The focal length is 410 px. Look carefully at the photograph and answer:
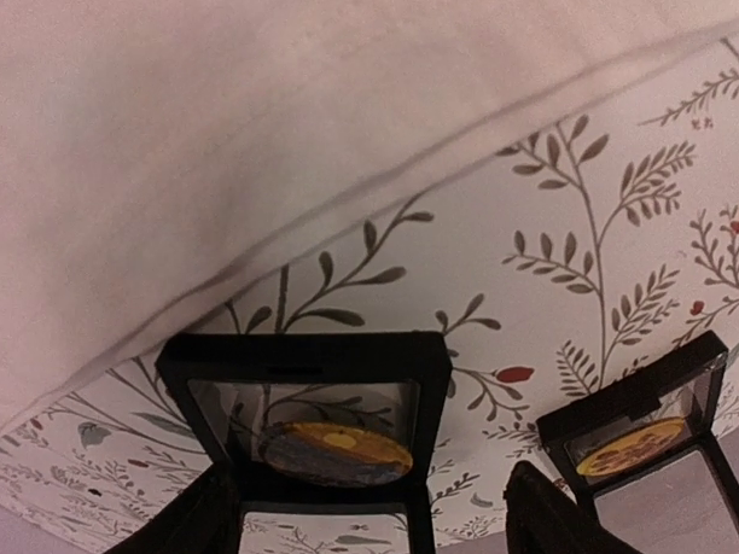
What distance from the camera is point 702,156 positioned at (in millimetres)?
66

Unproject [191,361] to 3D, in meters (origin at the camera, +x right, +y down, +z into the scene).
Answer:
(-0.041, 0.020, 0.088)

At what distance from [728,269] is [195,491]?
5.83 inches

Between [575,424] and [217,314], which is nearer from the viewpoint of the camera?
[217,314]

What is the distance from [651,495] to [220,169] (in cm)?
27.7

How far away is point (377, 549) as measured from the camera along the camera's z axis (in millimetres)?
215

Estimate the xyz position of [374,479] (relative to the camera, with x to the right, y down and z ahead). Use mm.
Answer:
(2, 60, 112)

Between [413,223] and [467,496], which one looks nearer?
[413,223]

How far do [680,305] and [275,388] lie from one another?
0.381ft

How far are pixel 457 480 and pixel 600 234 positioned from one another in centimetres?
11.6

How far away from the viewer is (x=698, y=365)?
0.326ft

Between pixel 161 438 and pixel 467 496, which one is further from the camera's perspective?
pixel 467 496

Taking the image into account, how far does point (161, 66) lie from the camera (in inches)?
2.19

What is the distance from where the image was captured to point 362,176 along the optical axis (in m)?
0.070

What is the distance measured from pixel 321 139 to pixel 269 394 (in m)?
0.072

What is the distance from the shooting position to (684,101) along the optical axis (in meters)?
0.060

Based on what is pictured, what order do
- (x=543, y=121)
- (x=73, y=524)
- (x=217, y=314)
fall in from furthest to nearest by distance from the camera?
(x=73, y=524) > (x=217, y=314) > (x=543, y=121)

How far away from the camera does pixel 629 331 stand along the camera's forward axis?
99 millimetres

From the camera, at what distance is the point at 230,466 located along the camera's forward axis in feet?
0.386

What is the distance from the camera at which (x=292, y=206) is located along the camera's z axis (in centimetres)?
7.3

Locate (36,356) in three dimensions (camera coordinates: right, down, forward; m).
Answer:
(-0.107, 0.026, 0.101)

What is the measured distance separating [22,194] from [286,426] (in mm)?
84

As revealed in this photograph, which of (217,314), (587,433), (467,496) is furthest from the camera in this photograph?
(467,496)
